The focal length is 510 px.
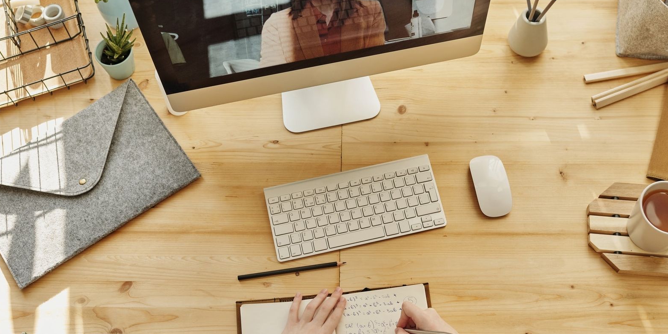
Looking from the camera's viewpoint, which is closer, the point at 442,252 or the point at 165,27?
the point at 165,27

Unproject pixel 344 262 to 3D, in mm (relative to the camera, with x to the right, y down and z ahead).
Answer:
(16, 150, 801)

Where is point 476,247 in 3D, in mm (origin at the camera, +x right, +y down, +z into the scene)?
(227, 128, 812)

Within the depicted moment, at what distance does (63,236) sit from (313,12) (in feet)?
1.72

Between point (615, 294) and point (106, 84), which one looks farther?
point (106, 84)

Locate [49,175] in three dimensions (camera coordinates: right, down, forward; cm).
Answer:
(-47, 1, 85)

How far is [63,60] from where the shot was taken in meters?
0.95

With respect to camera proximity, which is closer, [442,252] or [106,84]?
[442,252]

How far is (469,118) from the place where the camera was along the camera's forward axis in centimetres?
93

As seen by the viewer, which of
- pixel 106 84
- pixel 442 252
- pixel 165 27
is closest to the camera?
pixel 165 27

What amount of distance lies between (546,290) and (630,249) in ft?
0.48

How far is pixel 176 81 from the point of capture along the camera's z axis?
758mm

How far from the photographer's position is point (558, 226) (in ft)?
2.72

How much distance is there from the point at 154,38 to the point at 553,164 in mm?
671

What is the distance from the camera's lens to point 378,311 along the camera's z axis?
76 centimetres

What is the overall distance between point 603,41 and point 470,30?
1.19 feet

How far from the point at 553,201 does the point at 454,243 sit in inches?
7.4

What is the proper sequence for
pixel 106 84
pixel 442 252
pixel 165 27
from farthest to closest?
pixel 106 84, pixel 442 252, pixel 165 27

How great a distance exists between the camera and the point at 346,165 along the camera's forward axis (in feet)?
2.90

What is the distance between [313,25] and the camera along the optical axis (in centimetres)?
73

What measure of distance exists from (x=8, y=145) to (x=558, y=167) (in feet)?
3.13

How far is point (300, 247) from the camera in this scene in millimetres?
805

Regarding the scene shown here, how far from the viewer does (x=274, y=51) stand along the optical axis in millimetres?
750
